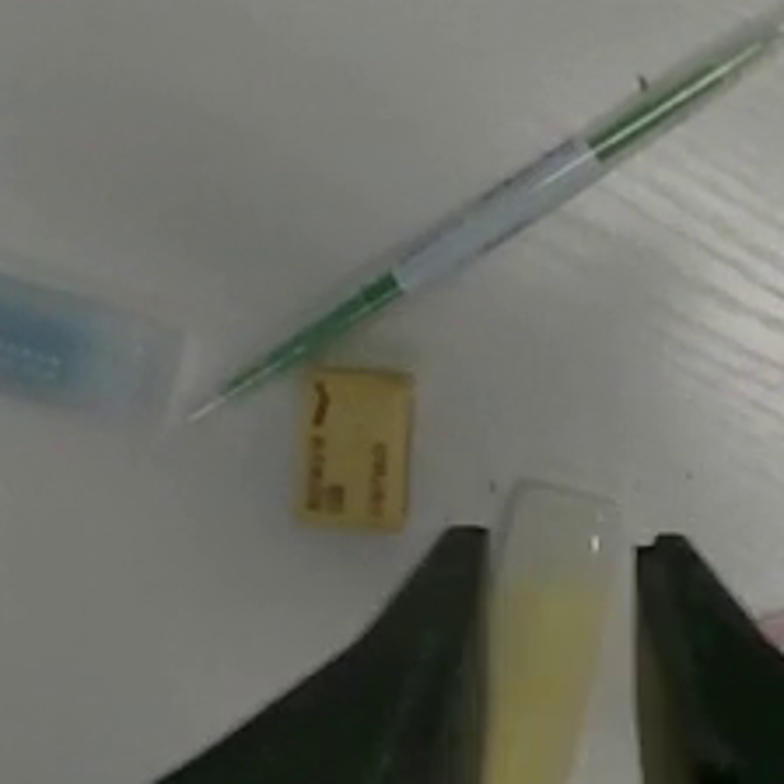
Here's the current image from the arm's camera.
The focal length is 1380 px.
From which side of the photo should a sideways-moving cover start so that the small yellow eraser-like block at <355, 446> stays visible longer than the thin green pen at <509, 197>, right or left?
right
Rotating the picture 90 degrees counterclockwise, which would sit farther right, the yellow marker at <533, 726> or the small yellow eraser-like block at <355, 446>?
the yellow marker
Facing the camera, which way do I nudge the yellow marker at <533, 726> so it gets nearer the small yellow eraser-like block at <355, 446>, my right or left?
right
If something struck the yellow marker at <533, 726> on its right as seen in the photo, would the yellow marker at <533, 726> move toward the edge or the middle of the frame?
the middle
